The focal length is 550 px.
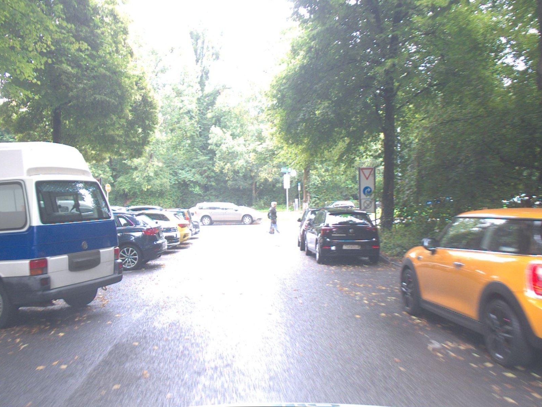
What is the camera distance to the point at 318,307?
816 cm

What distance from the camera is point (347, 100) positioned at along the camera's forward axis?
2029 centimetres

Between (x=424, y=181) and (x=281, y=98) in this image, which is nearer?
(x=424, y=181)

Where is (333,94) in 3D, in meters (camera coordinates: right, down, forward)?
(2.52, -4.20, 22.09)

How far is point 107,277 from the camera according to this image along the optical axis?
7898mm

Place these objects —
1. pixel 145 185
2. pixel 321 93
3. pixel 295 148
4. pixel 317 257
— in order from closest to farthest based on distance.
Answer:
pixel 317 257
pixel 321 93
pixel 295 148
pixel 145 185

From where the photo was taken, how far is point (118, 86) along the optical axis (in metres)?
19.5

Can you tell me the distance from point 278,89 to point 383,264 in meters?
8.07

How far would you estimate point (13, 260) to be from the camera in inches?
268

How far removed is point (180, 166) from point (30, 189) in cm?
7006

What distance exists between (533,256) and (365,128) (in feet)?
54.2

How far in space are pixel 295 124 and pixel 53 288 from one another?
14379mm

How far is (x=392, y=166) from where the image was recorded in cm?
2073

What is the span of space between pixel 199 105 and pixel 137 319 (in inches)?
2834

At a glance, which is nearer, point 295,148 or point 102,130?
point 102,130

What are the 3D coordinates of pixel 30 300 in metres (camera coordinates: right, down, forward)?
(-3.00, 1.15, 6.81)

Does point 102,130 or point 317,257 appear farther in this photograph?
point 102,130

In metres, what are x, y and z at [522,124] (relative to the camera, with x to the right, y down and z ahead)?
(6.49, -1.93, 14.12)

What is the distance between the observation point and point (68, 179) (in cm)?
753

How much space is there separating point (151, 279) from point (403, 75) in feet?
45.8

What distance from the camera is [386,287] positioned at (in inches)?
397

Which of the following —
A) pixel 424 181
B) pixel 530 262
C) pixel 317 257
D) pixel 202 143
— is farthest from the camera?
pixel 202 143

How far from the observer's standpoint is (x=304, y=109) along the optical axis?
22.9 metres
